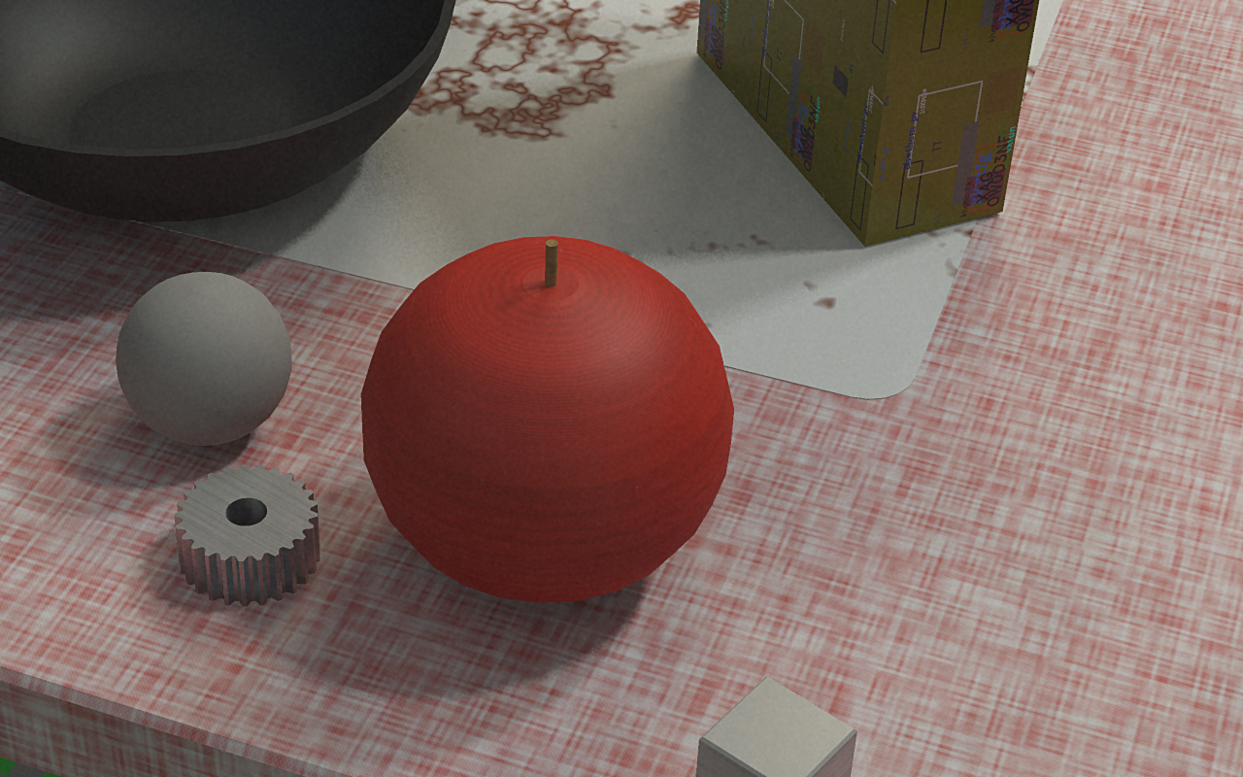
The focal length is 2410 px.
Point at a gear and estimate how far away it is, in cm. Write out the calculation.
Pixel: (248, 535)
Opposite edges: (178, 542), (318, 527)
Size in the image = sqrt((318 - 178)**2 + (542 - 527)**2) = 141 px
Real size ~ 3.0 cm
Depth = focal length * real size / size in the image = 2410 * 3.0 / 141 = 51.3 cm
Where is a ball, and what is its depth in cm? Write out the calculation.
Pixel: (203, 358)
Opposite edges: (116, 358), (290, 358)
Size in the image = 290 - 116 = 174 px
Real size ~ 3.9 cm
Depth = focal length * real size / size in the image = 2410 * 3.9 / 174 = 54.0 cm
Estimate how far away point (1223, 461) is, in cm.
57.0
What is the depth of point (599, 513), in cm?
48.3
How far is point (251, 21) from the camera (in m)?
0.682
